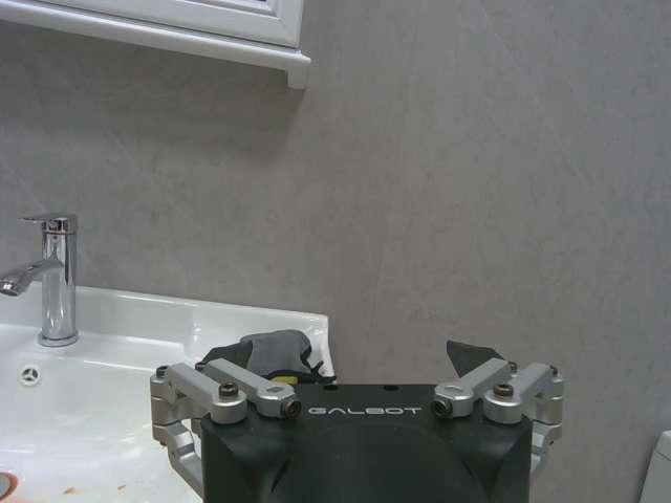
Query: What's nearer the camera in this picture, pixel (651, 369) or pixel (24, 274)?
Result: pixel (24, 274)
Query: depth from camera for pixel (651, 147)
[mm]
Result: 711 millimeters
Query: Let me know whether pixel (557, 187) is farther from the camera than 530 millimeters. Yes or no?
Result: yes
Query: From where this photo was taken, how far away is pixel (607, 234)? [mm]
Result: 726 millimeters
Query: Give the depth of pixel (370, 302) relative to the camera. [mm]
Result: 711 millimeters
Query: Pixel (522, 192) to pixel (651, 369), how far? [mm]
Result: 435 millimeters
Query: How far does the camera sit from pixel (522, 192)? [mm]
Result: 703 millimeters
